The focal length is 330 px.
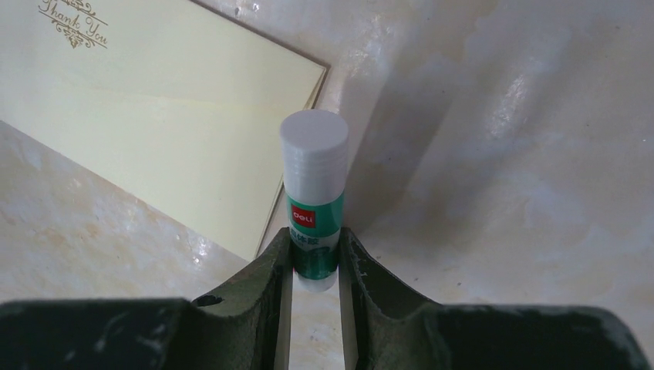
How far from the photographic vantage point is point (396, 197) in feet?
0.44

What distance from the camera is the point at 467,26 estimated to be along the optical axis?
10.1 centimetres

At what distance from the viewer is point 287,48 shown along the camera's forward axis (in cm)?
12.1

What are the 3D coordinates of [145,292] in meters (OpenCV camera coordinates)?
(-0.128, 0.074, 0.232)

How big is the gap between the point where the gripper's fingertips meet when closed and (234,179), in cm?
4.7

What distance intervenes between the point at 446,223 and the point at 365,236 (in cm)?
3.5

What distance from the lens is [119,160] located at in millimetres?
176

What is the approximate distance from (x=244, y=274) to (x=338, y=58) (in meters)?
0.08

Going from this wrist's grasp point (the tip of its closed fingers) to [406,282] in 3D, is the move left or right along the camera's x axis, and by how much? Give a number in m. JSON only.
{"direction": "right", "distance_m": 0.041}

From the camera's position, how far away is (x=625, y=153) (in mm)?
103

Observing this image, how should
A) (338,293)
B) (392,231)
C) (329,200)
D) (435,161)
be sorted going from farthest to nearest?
(392,231) → (435,161) → (329,200) → (338,293)

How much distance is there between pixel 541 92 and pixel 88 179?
0.23 metres

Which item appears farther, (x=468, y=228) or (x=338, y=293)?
(x=468, y=228)

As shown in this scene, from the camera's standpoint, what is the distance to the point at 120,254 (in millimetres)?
220

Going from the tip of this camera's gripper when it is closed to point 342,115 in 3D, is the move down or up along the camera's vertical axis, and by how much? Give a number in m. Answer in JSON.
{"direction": "up", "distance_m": 0.048}

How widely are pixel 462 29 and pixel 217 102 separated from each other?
0.318 ft

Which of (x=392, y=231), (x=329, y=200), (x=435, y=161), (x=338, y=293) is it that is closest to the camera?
(x=338, y=293)

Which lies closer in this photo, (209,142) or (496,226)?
(496,226)

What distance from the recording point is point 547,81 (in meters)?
0.10

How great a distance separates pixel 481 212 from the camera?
12.7 centimetres

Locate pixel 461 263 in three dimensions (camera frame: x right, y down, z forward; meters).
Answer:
(0.056, 0.032, 0.140)

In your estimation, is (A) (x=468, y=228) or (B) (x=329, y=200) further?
(A) (x=468, y=228)

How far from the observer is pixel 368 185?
137 millimetres

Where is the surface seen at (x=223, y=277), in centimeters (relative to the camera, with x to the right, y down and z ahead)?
(-6.1, 5.3, 19.6)

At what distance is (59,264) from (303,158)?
0.872 feet

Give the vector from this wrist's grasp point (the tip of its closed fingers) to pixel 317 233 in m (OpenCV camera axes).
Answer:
(0.001, -0.005, -0.035)
